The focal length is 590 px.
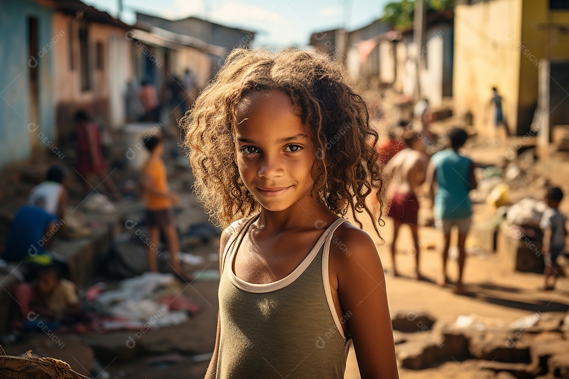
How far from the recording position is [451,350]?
460 centimetres

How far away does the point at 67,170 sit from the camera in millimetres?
10344

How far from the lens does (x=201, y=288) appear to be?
21.9 feet

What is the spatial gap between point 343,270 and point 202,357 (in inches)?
147

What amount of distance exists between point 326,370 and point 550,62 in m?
11.6

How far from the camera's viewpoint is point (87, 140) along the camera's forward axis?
31.4 ft

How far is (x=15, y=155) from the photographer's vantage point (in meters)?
8.96

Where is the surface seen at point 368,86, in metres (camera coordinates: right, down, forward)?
(4.46, -5.46, 31.28)

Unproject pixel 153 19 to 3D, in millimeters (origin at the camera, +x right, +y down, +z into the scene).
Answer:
(-7003, -9080, 31422)

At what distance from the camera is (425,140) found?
995 centimetres

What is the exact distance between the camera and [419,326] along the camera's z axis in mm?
5102

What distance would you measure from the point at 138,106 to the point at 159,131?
4.73 m

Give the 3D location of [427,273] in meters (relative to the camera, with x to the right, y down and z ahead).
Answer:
(1.76, 1.04, 7.25)

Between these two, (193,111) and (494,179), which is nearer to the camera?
(193,111)

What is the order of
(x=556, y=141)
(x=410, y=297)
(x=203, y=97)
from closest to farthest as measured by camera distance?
1. (x=203, y=97)
2. (x=410, y=297)
3. (x=556, y=141)

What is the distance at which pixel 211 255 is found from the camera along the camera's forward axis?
8289 millimetres

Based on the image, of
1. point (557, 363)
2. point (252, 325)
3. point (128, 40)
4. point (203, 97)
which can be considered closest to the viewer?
point (252, 325)

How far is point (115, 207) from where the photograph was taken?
31.3 feet

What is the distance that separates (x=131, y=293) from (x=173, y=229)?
1106mm

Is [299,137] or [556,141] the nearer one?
[299,137]

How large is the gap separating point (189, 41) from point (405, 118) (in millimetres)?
9913

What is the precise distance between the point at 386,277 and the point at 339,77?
5693mm

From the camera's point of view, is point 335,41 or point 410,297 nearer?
point 410,297
